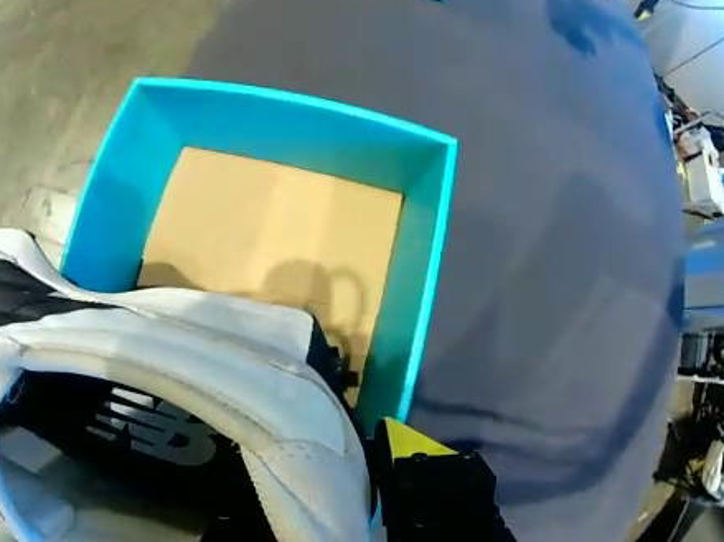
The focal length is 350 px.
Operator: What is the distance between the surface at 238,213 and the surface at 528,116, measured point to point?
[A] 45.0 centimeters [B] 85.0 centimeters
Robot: A
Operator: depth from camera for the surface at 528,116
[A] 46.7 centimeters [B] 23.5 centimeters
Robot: A
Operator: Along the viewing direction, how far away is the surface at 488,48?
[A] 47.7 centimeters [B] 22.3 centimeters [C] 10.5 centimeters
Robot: A
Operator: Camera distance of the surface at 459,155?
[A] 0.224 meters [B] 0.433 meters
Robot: B
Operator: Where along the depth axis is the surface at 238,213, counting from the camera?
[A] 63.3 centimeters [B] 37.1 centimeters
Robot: B
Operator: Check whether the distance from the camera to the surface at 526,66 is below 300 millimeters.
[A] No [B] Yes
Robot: A
